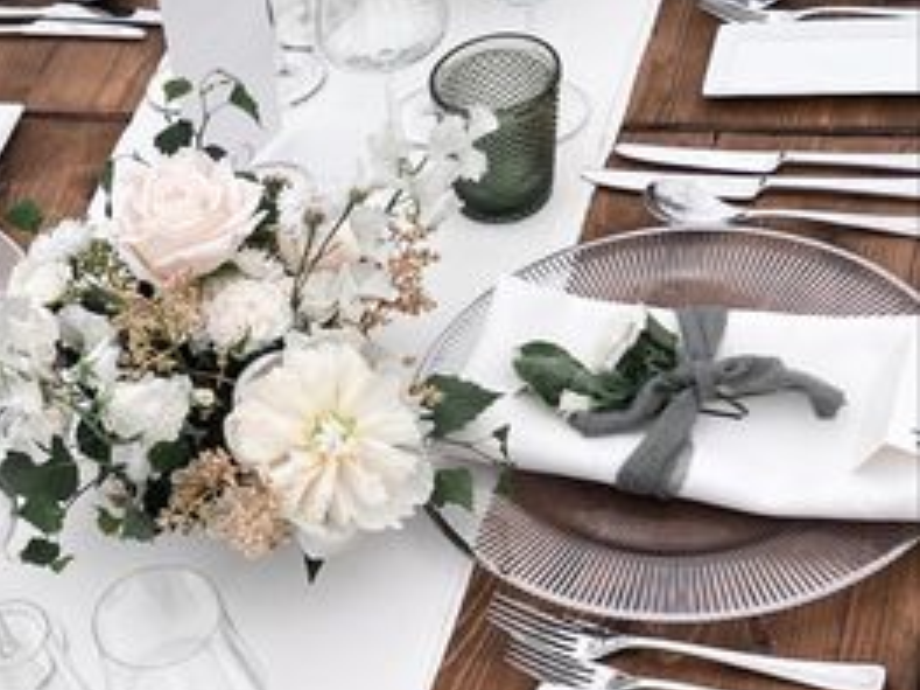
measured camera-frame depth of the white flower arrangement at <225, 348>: 1.63 meters.
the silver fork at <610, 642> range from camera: 1.61 meters.
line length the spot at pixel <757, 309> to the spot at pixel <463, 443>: 0.19 meters.
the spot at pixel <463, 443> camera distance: 1.69 meters.
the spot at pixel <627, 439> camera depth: 1.66 meters.
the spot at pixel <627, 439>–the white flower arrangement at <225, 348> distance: 0.22 meters.
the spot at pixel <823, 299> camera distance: 1.73 meters.
